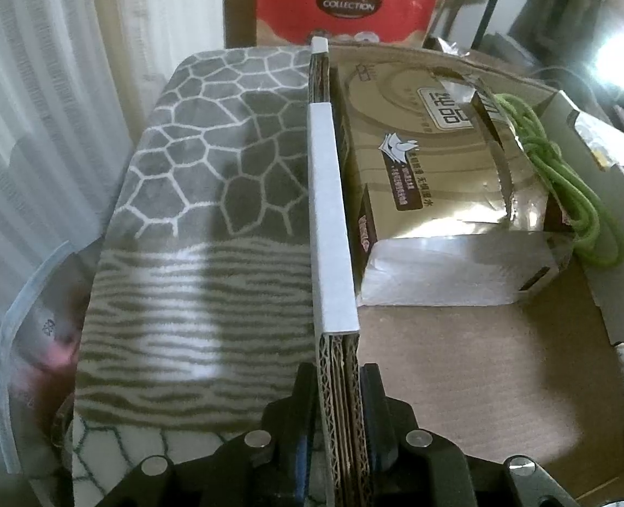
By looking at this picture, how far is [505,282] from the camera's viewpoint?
12.7 cm

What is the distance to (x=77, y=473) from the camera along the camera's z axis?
9.6 centimetres

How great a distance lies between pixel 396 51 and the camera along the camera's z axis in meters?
0.17

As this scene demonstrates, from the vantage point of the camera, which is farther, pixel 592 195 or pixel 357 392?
pixel 592 195

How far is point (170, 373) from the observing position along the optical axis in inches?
4.96

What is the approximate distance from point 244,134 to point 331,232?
14.5cm

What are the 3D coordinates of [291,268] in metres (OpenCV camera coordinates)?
(-0.010, 0.007, 0.156)

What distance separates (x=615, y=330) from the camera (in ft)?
0.43

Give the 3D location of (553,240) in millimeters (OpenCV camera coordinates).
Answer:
(92, -8, 104)

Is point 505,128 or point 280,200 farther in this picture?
point 280,200

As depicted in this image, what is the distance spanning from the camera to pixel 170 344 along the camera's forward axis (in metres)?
0.13

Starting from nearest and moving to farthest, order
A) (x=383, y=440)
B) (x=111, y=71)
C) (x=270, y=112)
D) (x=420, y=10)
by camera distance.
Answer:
(x=383, y=440) → (x=270, y=112) → (x=111, y=71) → (x=420, y=10)

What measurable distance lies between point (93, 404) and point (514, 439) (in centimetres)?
18.8

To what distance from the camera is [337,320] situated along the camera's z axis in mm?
76

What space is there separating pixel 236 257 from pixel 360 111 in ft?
0.28

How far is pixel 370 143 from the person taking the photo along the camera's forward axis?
11.8cm

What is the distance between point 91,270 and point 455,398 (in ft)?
1.57
